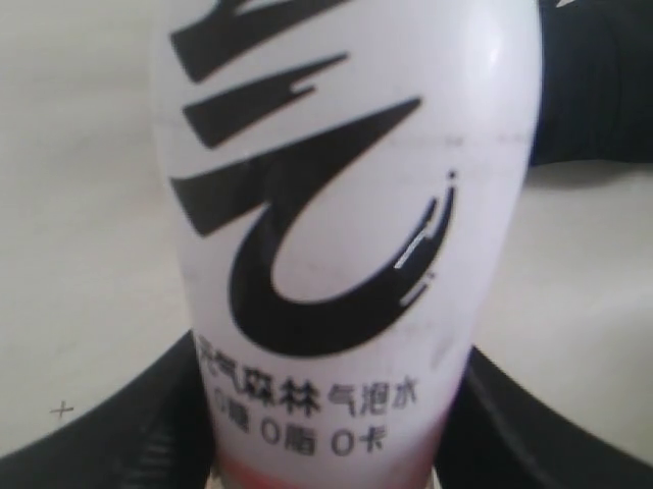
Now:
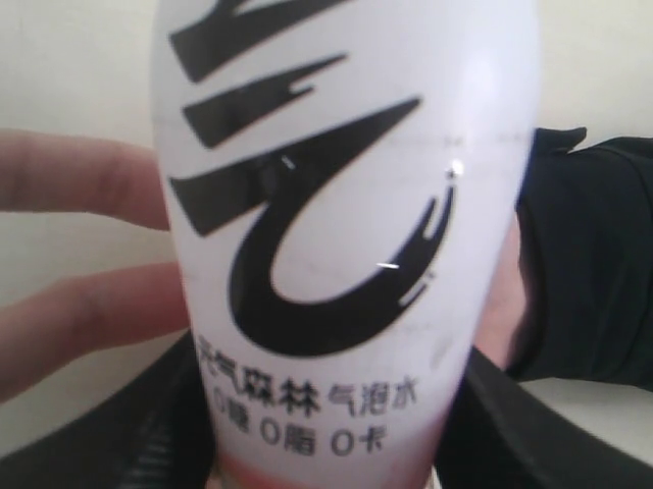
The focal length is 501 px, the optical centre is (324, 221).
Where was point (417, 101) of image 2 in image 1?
moved
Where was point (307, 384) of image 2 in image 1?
moved
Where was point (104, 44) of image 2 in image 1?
hidden
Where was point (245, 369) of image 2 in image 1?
moved
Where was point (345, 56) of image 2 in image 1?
moved
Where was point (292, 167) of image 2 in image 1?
moved
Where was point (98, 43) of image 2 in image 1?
hidden
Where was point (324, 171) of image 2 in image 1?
moved
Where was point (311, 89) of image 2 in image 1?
moved
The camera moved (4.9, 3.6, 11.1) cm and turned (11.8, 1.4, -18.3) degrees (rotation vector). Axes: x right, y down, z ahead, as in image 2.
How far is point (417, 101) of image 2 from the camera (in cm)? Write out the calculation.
In image 1: it moved, so can't triangulate
Estimated depth ≈ 5.7 cm
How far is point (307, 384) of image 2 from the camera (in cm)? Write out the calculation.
In image 1: it moved, so can't triangulate
Estimated depth ≈ 6.8 cm
